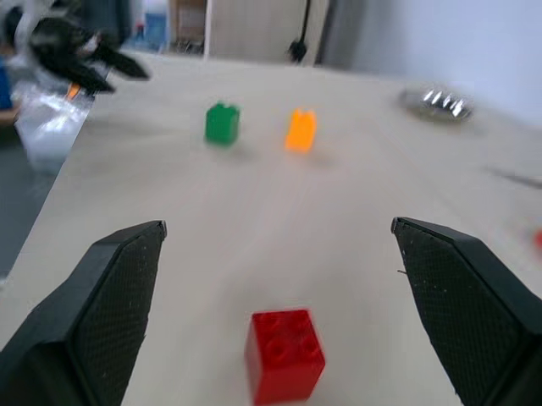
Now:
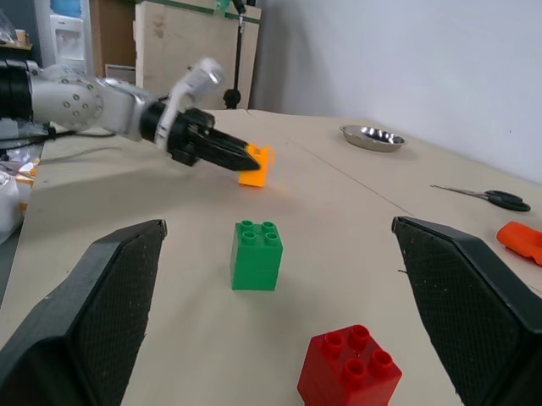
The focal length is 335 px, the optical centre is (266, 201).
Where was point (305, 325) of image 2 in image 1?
[276, 297]
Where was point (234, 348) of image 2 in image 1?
[202, 307]
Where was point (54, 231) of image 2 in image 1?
[84, 180]
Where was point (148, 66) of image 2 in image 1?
[215, 14]
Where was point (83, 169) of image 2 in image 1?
[123, 122]
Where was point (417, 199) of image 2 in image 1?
[459, 182]
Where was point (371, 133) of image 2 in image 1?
[434, 101]
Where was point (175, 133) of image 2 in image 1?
moved
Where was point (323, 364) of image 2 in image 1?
[256, 338]
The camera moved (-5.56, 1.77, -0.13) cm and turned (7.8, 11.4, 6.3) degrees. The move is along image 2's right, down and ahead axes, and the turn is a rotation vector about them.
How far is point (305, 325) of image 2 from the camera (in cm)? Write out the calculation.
In image 1: (276, 297)
Lens distortion: small
Without the rotation = (276, 297) rotated by (-7.8, -11.4, -6.3) degrees = (221, 352)
Disparity in x = 221 - 305 = -84 px
Pixels from centre = 221 - 266 = -45 px
Depth = (focal length · move right - pixels from centre · move ahead) / disparity = (335 · (-5.56) - (-45) · (-0.13)) / (-84) = (-1862.6 - 5.85) / (-84) = -1868.45 / (-84) = 22.2 cm
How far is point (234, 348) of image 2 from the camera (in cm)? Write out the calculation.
In image 1: (202, 307)
Lens distortion: small
Without the rotation = (202, 307) rotated by (-7.8, -11.4, -6.3) degrees = (140, 379)
Disparity in x = 140 - 234 = -94 px
Pixels from centre = 140 - 266 = -126 px
Depth = (focal length · move right - pixels from centre · move ahead) / disparity = (335 · (-5.56) - (-126) · (-0.13)) / (-94) = (-1862.6 - 16.38) / (-94) = -1878.98 / (-94) = 20.0 cm
